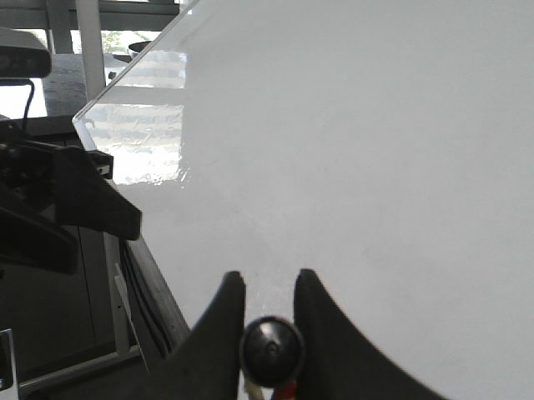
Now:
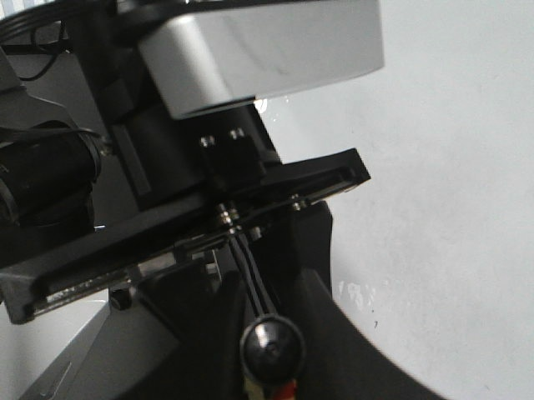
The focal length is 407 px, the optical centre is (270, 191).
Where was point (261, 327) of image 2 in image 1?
moved
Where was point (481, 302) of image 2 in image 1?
hidden
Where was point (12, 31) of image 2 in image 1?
moved
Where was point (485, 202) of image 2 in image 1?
[338, 262]
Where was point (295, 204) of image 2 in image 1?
moved
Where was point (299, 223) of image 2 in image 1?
moved
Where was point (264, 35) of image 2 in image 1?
moved
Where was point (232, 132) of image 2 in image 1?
moved
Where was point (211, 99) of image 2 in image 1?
moved
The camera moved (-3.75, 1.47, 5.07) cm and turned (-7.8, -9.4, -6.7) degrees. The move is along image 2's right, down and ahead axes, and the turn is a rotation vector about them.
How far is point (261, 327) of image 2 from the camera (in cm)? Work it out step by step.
In image 1: it moved, so can't triangulate
Depth by eye ≈ 8.8 cm
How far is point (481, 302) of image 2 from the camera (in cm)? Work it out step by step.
In image 1: hidden, so can't triangulate
Depth by eye ≈ 24.2 cm
